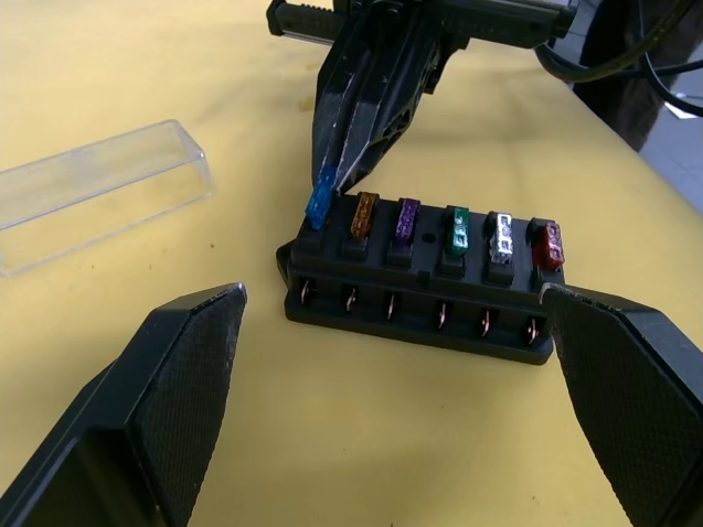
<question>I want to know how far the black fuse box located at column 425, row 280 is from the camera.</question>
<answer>About 14.8 centimetres</answer>
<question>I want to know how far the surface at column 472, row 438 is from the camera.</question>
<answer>About 13.5 centimetres</answer>
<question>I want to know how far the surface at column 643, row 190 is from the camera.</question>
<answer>About 22.3 centimetres</answer>
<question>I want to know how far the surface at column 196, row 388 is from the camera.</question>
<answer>About 7.5 centimetres</answer>
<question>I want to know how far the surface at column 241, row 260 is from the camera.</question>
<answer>About 17.7 centimetres</answer>
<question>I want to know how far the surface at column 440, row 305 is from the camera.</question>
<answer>About 15.0 centimetres</answer>
